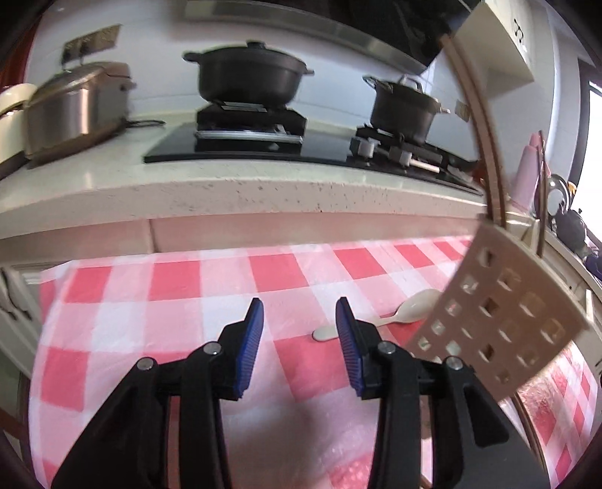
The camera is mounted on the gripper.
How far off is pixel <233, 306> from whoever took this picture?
Close to 0.204 m.
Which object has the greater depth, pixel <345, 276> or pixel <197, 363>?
Pixel <345, 276> is the more distant one.
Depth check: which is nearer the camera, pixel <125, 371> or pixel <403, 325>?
Pixel <125, 371> is closest.
